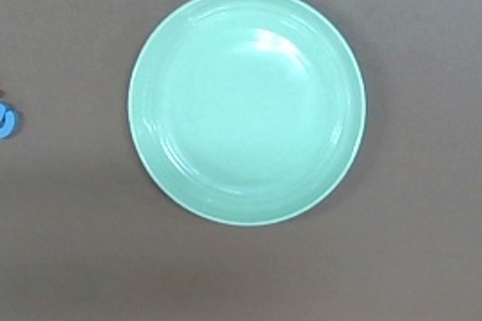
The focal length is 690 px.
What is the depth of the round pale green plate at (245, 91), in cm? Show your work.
True size ≈ 19.8 cm
Edge pixels: (129, 107), (365, 107)
Size in the image = 365 − 129 = 236 px
Depth = focal length × true size ÷ size in the image = 690 × 19.8 ÷ 236 = 57.9 cm
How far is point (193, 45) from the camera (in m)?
0.588
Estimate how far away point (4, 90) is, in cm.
60.4
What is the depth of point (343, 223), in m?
0.621
